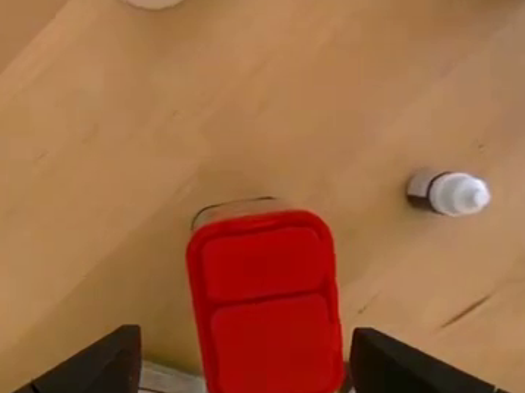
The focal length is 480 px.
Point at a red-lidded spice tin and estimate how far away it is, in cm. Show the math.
Position in the image: (266, 307)
Opposite edges: (195, 319), (338, 299)
Size in the image = sqrt((338 - 195)^2 + (319 - 299)^2) = 144 px
Real size ≈ 4.7 cm
Depth = focal length * real size / size in the image = 480 * 4.7 / 144 = 15.7 cm
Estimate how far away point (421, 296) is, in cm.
24.1
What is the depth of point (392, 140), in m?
0.225
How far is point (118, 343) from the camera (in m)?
0.093
